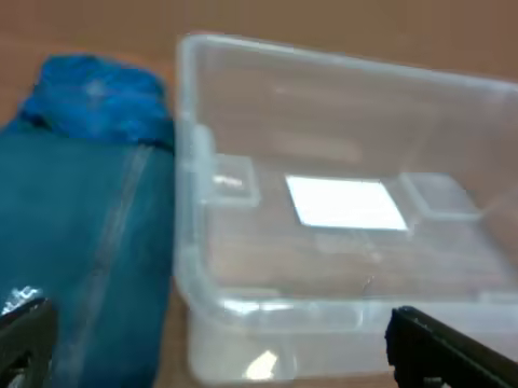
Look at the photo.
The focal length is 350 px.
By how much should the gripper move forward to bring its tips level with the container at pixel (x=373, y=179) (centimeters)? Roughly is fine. 33
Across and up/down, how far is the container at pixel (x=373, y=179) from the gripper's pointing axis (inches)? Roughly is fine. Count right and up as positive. (7, -4)
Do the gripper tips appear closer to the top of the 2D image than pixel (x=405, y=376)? yes
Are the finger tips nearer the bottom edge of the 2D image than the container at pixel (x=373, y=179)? yes
